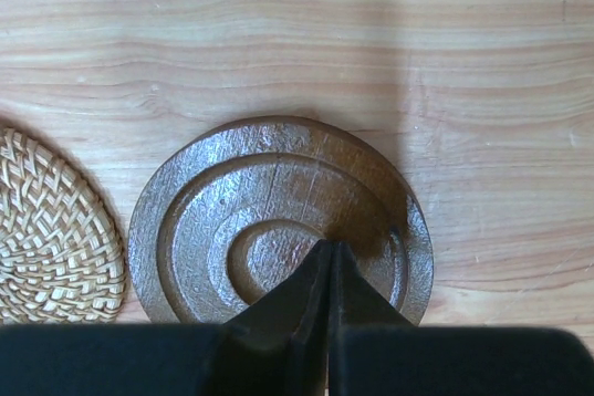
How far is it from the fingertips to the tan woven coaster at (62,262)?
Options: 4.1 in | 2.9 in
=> 4.1 in
